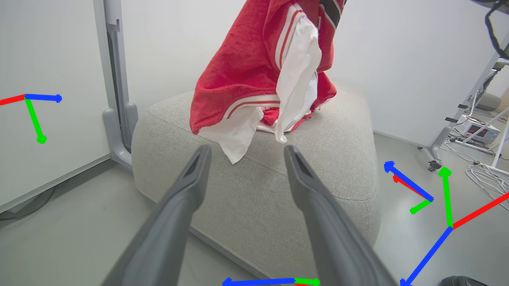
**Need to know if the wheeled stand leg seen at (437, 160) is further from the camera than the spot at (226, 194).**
Yes.

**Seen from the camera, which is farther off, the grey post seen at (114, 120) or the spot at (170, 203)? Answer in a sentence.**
It would be the grey post seen at (114, 120).

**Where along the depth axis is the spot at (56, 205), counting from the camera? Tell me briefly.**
53.9 centimetres, roughly.

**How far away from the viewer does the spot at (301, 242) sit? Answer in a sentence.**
The depth is 30.7 centimetres.

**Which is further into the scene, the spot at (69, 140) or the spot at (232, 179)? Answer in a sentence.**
It's the spot at (69, 140).

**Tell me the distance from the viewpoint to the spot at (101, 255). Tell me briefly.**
45.4 centimetres from the camera.

